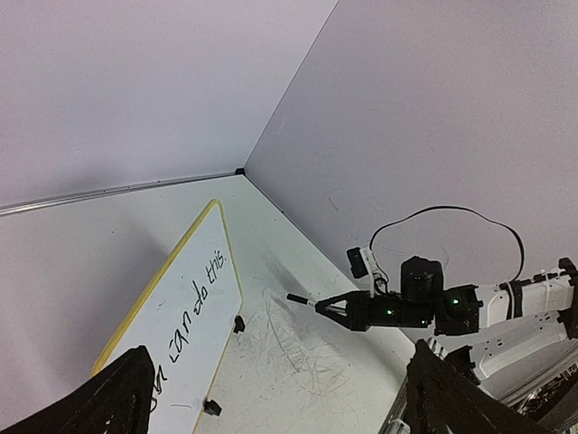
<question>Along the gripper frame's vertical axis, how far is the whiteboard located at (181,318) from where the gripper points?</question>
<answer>Down by 0.155 meters.</answer>
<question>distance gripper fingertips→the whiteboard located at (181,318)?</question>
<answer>0.255 meters.</answer>
